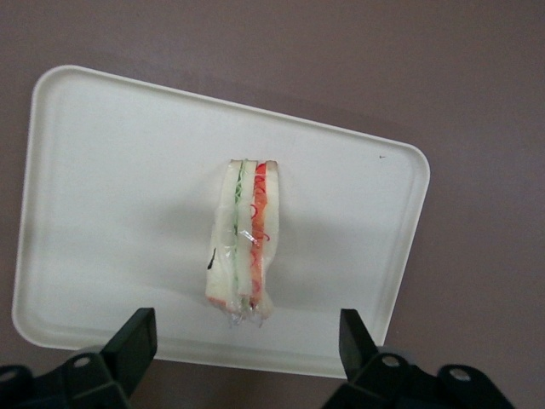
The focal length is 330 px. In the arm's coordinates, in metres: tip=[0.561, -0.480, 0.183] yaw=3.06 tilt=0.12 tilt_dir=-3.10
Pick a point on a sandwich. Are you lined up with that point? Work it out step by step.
Sandwich: pixel (244, 243)
Spot straight below the gripper: (242, 251)
Offset right in the image ≈ 0.002 m
Offset up in the image ≈ 0.007 m
Image right, in the arm's axes = (cos(yaw), sin(yaw)) = (cos(3.06), sin(3.06)) = (-0.997, 0.082)
Image up, in the arm's axes = (-sin(yaw), cos(yaw)) = (-0.082, -0.997)
Move = offset right * image right + offset up * image up = 0.002 * (-0.997, 0.082) + 0.007 * (-0.082, -0.997) = (-0.003, -0.007) m
New position = tip + move = (0.561, -0.480) + (-0.003, -0.007) = (0.558, -0.487) m
Length of the move = sqrt((-0.003)^2 + (-0.007)^2) = 0.008 m
Lined up (within 0.02 m)? 0.008 < 0.02, so yes
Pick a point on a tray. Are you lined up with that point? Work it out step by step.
Tray: pixel (111, 187)
Spot straight below the gripper: (242, 251)
Offset right in the image ≈ -0.121 m
Offset up in the image ≈ 0.050 m
Image right, in the arm's axes = (cos(yaw), sin(yaw)) = (cos(3.06), sin(3.06)) = (-0.997, 0.082)
Image up, in the arm's axes = (-sin(yaw), cos(yaw)) = (-0.082, -0.997)
Move = offset right * image right + offset up * image up = -0.121 * (-0.997, 0.082) + 0.050 * (-0.082, -0.997) = (0.117, -0.060) m
New position = tip + move = (0.561, -0.480) + (0.117, -0.060) = (0.678, -0.540) m
Length of the move = sqrt(0.117^2 + (-0.060)^2) = 0.131 m
Lined up (within 0.02 m)? 0.131 >= 0.02, so no
